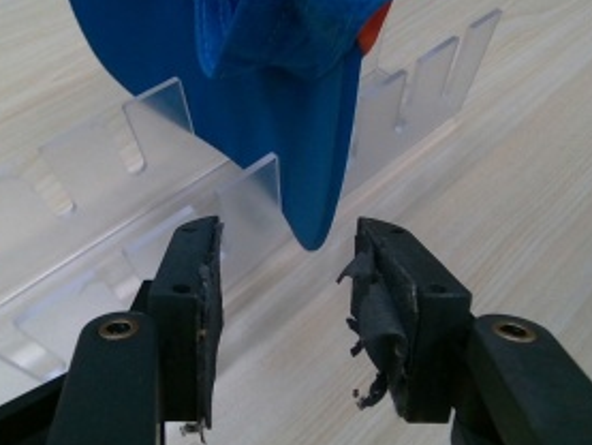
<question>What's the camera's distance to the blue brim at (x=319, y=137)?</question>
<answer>0.166 m</answer>
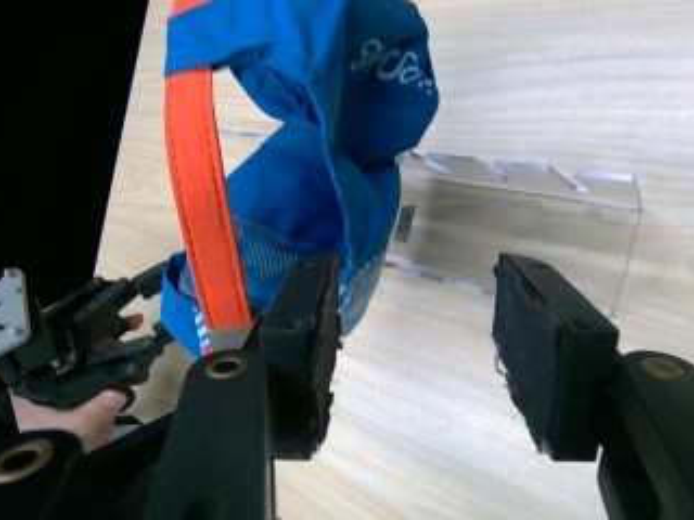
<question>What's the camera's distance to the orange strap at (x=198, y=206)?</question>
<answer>0.142 m</answer>
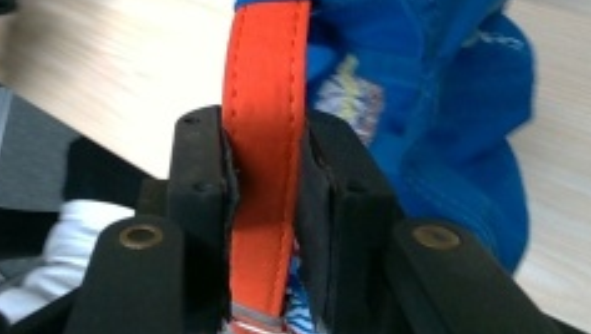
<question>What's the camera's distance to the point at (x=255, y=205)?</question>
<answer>0.110 m</answer>
